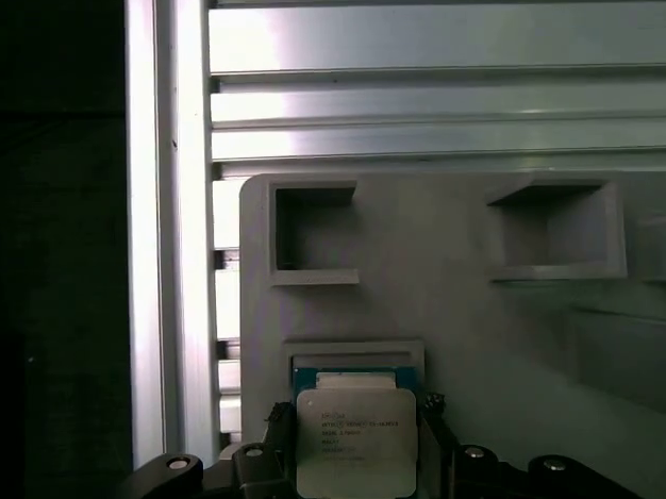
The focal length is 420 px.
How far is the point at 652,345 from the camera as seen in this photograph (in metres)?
0.139

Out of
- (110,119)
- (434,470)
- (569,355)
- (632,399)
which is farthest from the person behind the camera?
(110,119)

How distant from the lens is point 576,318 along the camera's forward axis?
0.179 metres

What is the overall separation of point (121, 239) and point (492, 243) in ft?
3.320

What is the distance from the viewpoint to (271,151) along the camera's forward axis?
0.192 metres

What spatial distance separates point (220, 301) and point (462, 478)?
0.123 metres

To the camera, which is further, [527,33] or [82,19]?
[82,19]

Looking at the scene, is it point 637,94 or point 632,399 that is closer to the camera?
point 632,399

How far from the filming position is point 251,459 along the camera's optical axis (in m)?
0.105

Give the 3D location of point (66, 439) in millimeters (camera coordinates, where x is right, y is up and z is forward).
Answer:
(-634, -453, 980)

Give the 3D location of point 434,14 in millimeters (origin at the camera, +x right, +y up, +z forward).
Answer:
(47, 110, 197)

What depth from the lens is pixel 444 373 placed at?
0.181 metres

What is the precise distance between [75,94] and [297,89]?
42.43 inches

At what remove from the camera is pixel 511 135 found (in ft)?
0.643

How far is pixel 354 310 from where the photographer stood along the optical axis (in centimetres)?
18.2

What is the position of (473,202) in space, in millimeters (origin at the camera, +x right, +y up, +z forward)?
(62, 20, 185)

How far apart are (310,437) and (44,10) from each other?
130.4 centimetres

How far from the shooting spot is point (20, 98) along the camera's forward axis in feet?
3.351

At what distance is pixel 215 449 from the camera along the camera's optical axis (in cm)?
18.3

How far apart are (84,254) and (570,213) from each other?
3.583ft

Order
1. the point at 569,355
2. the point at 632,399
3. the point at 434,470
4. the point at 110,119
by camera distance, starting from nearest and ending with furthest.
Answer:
the point at 434,470 → the point at 632,399 → the point at 569,355 → the point at 110,119

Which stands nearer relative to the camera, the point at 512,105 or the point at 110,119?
the point at 512,105

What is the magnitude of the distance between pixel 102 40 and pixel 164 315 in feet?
3.663
